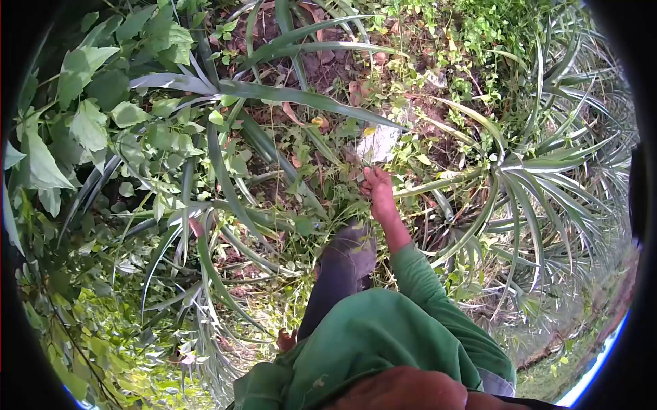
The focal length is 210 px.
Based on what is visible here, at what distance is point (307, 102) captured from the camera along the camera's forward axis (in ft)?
1.005

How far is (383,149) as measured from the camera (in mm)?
686

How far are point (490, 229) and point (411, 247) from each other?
70.7 centimetres

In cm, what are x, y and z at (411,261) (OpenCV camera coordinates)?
(18.3, 14.1, 40.6)

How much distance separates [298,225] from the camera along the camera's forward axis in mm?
534

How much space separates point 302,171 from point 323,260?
0.275 meters

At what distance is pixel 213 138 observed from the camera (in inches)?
19.46

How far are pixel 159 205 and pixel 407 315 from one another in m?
0.570

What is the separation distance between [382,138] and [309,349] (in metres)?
0.630

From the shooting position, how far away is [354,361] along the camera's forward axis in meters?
0.187

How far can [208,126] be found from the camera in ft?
1.734

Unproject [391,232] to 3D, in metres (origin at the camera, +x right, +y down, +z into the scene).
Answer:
(0.147, 0.083, 0.446)

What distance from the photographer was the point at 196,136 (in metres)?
0.547

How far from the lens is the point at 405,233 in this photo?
1.430 ft

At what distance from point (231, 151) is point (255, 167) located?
0.243m

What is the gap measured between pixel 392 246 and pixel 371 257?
34.2cm

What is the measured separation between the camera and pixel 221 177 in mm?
467

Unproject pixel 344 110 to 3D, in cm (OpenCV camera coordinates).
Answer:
(2.9, -12.6, 29.4)
